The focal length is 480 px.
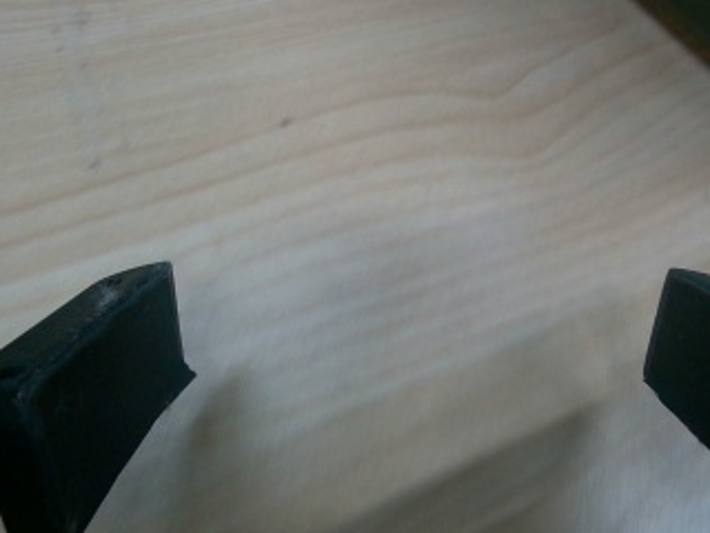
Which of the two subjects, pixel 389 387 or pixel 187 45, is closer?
pixel 389 387

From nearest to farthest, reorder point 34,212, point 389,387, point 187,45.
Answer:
1. point 389,387
2. point 34,212
3. point 187,45

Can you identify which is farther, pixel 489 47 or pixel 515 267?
pixel 489 47

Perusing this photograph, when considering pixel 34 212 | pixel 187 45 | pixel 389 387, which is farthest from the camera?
pixel 187 45

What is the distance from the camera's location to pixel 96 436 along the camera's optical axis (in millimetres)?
68

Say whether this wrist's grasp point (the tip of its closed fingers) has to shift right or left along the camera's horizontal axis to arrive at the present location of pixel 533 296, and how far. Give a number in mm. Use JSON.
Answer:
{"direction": "right", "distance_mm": 31}

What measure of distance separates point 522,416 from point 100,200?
119 mm

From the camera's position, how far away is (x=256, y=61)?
0.514 ft

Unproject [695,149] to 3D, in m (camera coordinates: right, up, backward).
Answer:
(0.102, 0.035, -0.140)

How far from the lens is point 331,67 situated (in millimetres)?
155

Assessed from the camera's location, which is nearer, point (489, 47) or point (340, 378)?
point (340, 378)

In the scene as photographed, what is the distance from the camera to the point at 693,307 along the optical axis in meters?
0.078

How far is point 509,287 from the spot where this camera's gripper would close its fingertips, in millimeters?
26

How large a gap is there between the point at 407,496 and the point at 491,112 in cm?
11.1

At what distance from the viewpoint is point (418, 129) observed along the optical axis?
0.143 m

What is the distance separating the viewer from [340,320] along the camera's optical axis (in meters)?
0.114

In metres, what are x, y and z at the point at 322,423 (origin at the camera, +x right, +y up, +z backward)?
(-0.007, -0.034, -0.103)

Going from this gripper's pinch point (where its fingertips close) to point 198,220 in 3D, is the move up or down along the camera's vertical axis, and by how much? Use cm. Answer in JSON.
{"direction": "up", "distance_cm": 2.0}

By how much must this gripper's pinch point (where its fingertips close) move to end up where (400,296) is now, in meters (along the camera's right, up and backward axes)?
(-0.002, 0.000, -0.004)

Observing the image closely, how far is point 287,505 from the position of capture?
0.315 ft

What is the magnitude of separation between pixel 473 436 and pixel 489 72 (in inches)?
4.49

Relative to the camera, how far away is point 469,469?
9.9cm

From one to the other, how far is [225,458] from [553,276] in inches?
3.45

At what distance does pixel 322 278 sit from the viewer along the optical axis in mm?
120

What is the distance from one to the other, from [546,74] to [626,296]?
0.080m

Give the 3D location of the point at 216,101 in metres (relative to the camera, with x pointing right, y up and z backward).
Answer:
(-0.042, 0.051, -0.148)

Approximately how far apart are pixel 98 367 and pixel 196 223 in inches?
2.53
